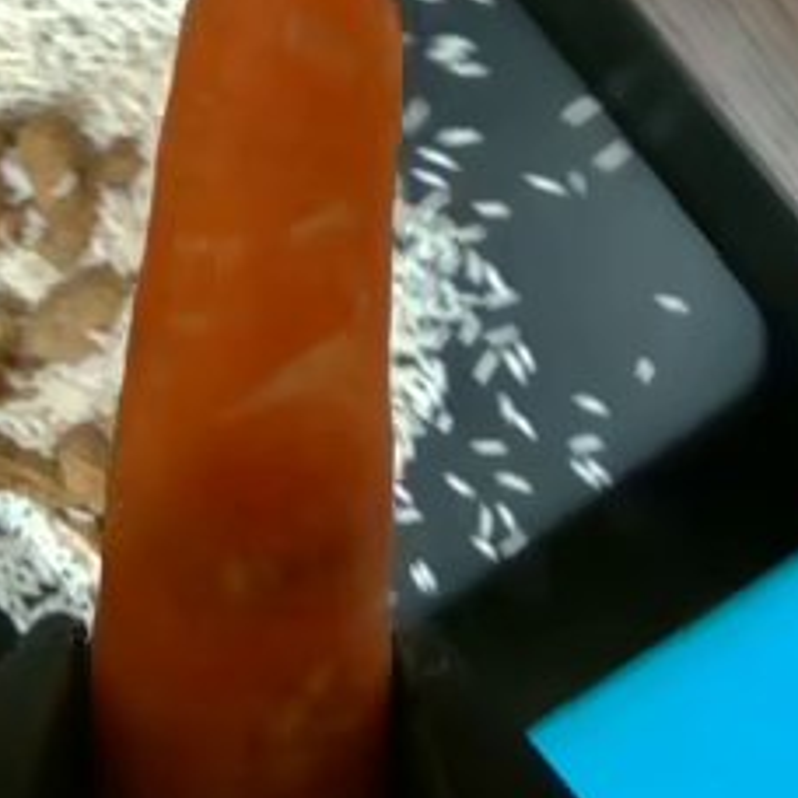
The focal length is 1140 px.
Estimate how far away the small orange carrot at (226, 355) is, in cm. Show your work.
Actual span ≈ 2.1 cm
Opposite edges: (127, 353), (389, 359)
Apparent span = sqrt((389 - 127)^2 + (359 - 353)^2) = 262 px
Depth = focal length * actual span / apparent span = 1140 * 2.1 / 262 = 9.1 cm
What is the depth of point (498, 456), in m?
0.231
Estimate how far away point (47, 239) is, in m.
0.217
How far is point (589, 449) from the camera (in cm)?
22.9
